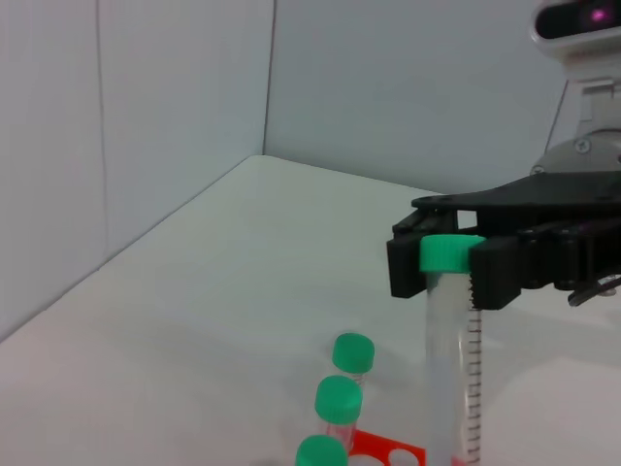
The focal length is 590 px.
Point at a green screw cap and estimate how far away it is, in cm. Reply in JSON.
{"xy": [340, 393], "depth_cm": 26.4}
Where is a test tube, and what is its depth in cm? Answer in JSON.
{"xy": [354, 349], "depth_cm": 29.6}
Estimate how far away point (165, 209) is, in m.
0.638
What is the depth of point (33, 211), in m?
0.440
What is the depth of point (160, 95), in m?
0.567
